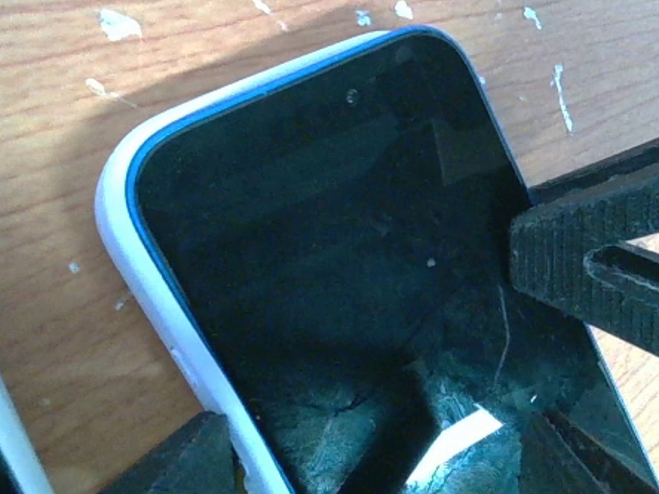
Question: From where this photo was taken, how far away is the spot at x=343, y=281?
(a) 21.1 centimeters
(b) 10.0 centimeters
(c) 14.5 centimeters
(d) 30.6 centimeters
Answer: (b) 10.0 centimeters

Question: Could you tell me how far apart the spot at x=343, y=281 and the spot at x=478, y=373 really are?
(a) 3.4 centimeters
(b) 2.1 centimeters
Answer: (a) 3.4 centimeters

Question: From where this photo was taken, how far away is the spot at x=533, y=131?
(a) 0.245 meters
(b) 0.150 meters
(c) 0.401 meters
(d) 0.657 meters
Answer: (b) 0.150 meters

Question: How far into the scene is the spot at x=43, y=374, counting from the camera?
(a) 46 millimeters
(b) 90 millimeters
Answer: (b) 90 millimeters

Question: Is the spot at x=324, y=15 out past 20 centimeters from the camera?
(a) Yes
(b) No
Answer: (b) No

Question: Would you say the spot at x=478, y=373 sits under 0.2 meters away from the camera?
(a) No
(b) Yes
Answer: (b) Yes

